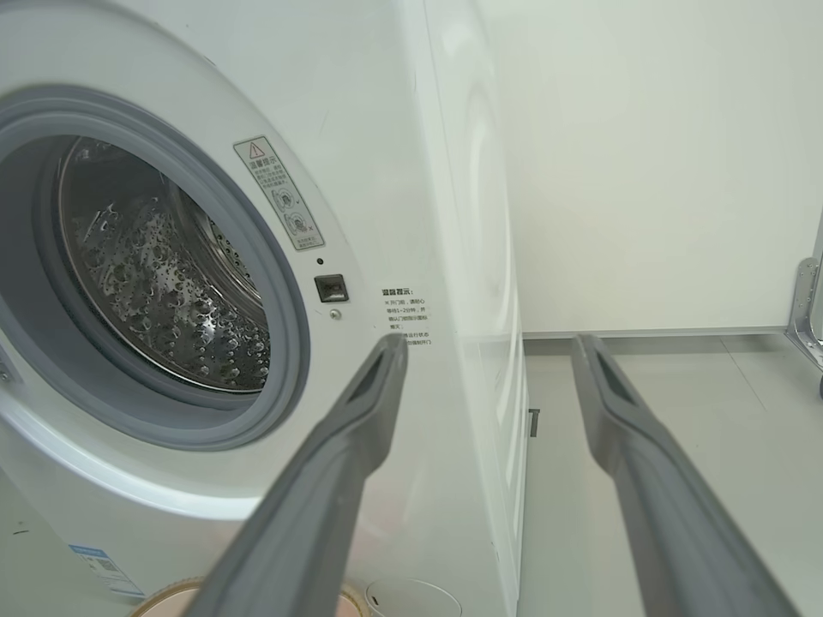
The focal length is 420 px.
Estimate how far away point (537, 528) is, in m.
0.571
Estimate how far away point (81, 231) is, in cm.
38.6
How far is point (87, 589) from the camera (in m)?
0.554
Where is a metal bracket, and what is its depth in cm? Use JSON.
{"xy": [799, 331], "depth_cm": 80.3}
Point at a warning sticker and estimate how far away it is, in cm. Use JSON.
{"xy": [406, 305], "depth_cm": 26.5}
